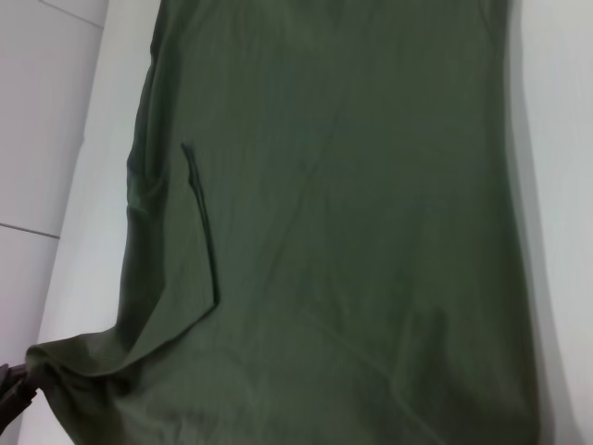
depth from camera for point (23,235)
89.5cm

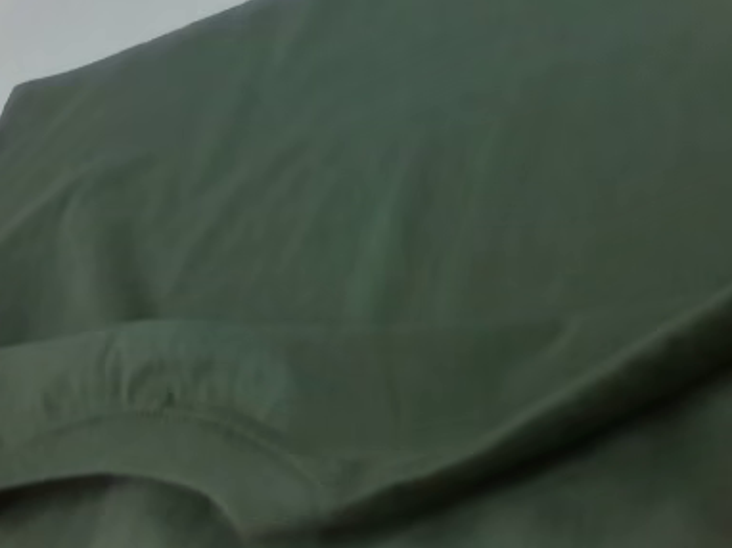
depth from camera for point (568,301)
33.1cm

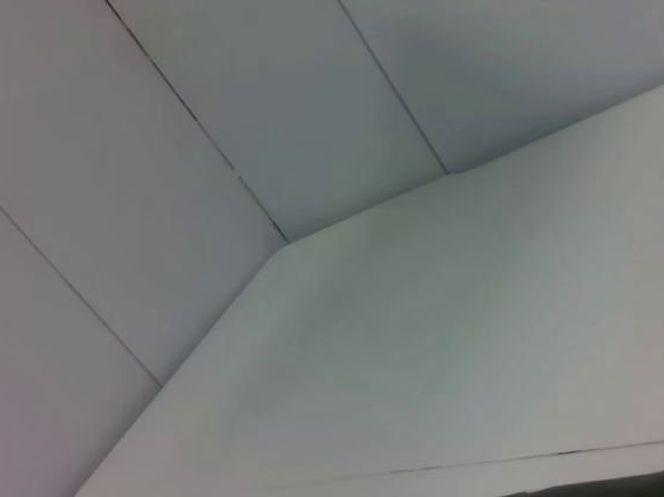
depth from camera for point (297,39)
106.5cm

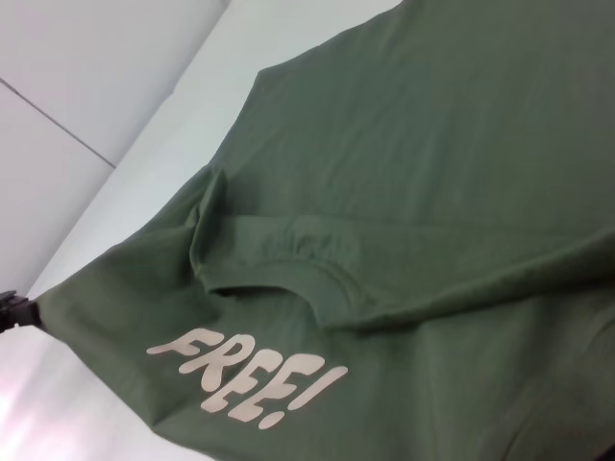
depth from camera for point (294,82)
62.0cm

